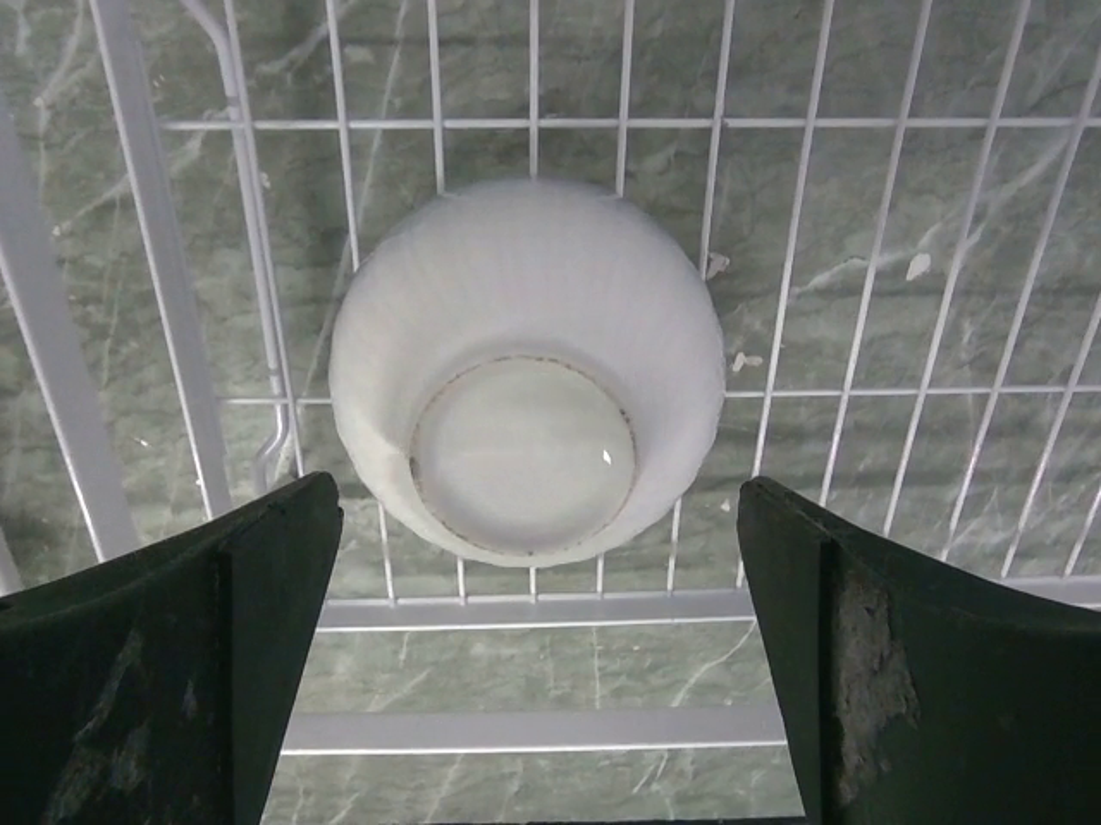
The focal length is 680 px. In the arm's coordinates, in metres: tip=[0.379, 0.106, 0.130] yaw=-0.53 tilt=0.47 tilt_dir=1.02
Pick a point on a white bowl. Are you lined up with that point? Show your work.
White bowl: at (525, 368)
Spot straight below the gripper: (549, 462)
Offset right in the image ≈ -0.005 m
Offset up in the image ≈ 0.023 m
Image right, in the arm's axes = (cos(yaw), sin(yaw)) = (cos(-0.53), sin(-0.53)) = (0.863, -0.506)
Image up, in the arm's axes = (-sin(yaw), cos(yaw)) = (0.506, 0.863)
Move = offset right · image right + offset up · image up = -0.005 · (0.863, -0.506) + 0.023 · (0.506, 0.863) = (0.007, 0.022) m
Goal = tip + move = (0.379, 0.106) + (0.007, 0.022) = (0.386, 0.128) m
Length of the move = √(0.007² + 0.022²) = 0.023 m
Lined up (within 0.02 m)? 0.023 ≥ 0.02, so no
